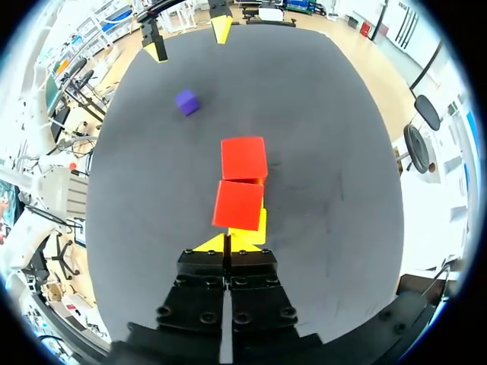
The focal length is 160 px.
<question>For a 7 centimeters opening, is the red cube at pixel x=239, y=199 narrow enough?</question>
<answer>yes</answer>
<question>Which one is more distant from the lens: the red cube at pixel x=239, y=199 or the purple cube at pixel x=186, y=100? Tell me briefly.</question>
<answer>The purple cube is more distant.</answer>
